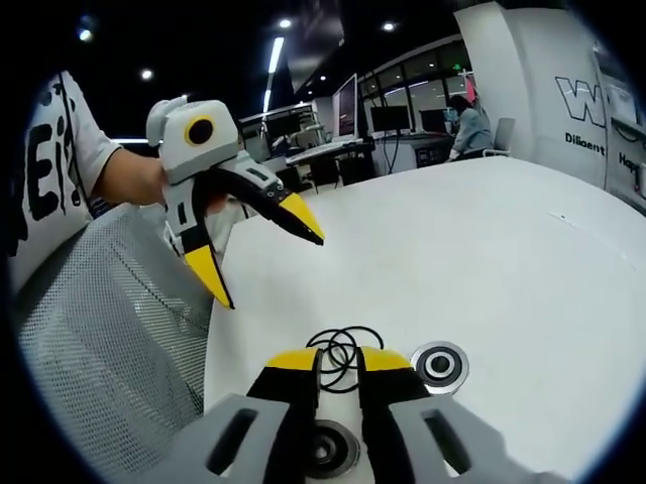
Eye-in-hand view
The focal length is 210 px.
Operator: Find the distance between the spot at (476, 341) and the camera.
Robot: about 0.130 meters
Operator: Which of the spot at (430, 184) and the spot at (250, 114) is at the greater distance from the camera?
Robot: the spot at (250, 114)
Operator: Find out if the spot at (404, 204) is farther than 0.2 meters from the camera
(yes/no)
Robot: yes
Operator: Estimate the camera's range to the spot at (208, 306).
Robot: about 0.251 meters
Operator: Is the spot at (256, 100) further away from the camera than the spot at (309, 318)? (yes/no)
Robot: yes
